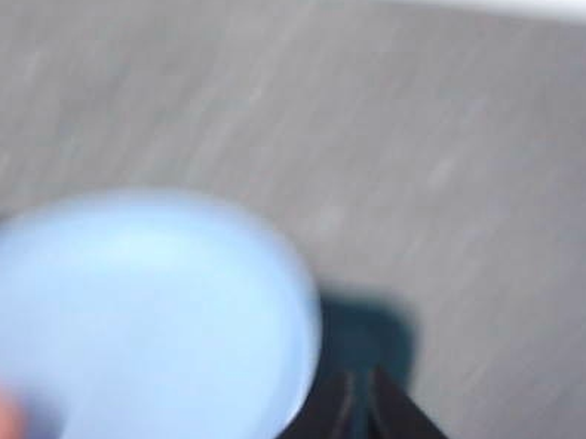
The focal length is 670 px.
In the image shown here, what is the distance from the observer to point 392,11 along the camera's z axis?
621mm

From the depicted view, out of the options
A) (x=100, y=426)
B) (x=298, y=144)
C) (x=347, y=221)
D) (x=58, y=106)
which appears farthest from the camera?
(x=58, y=106)

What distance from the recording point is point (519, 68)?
54.6cm

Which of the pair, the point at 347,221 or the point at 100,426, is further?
the point at 347,221

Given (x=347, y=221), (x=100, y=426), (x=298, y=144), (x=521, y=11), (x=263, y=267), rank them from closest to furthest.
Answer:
(x=100, y=426)
(x=263, y=267)
(x=347, y=221)
(x=298, y=144)
(x=521, y=11)

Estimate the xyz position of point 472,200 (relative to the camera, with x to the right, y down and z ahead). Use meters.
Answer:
(0.116, -0.012, 0.425)

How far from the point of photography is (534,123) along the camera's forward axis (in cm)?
49.0

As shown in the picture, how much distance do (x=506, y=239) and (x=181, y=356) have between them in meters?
0.203

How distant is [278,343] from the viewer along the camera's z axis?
323 mm

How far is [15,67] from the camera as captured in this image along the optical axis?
55.2 centimetres

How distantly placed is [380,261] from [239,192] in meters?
0.106

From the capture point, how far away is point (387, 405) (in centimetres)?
10.4

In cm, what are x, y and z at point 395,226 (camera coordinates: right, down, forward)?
(6.3, 0.4, 40.9)

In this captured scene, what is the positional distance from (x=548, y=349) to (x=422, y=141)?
18.9 cm

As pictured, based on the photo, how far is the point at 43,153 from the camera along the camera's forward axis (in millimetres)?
468

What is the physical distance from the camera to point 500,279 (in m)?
0.373

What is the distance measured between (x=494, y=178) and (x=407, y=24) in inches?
8.71

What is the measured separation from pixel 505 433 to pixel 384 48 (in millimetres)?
366

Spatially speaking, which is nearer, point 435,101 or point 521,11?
point 435,101

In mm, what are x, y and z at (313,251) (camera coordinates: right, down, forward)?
(12, 19, 393)

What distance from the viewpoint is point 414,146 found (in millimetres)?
471

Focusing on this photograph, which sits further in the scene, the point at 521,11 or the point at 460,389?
the point at 521,11
